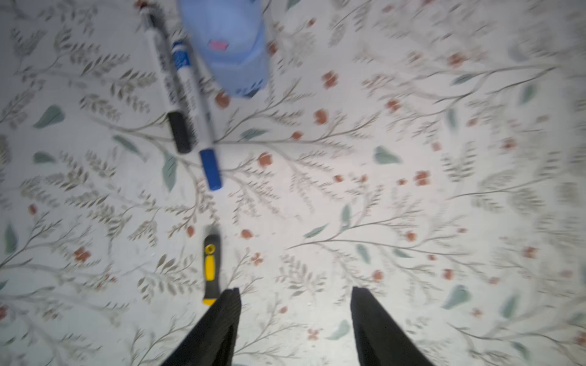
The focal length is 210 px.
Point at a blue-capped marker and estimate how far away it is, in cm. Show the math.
Location: (202, 136)
Endpoints: (179, 41), (215, 189)
Span in the image = sqrt((215 - 179)^2 + (189 - 41)^2) = 152 px
Physical span ≈ 14.0 cm
Depth = focal length * physical span / span in the image = 210 * 14.0 / 152 = 19.3 cm
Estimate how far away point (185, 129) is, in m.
0.201
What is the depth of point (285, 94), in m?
0.218
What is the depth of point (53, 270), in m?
0.199
